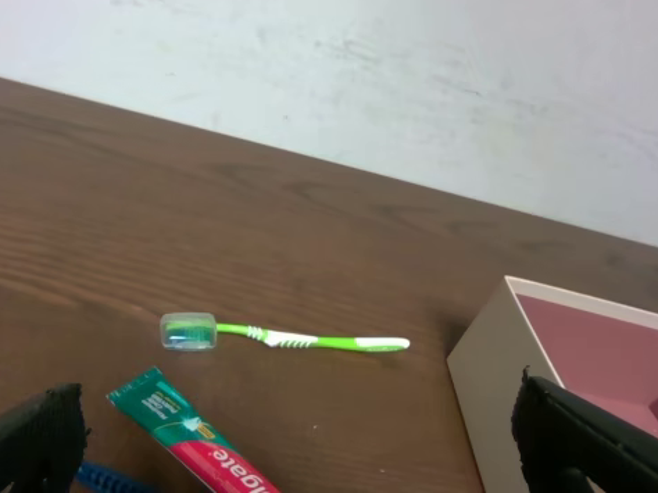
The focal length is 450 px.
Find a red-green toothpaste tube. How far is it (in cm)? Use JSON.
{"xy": [146, 397], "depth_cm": 25.8}
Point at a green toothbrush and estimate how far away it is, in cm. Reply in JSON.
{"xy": [190, 328], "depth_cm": 30.7}
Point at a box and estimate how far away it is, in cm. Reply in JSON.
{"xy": [643, 361], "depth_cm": 34.9}
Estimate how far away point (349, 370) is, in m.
0.330
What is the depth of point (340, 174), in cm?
60.1
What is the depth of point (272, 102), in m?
0.578
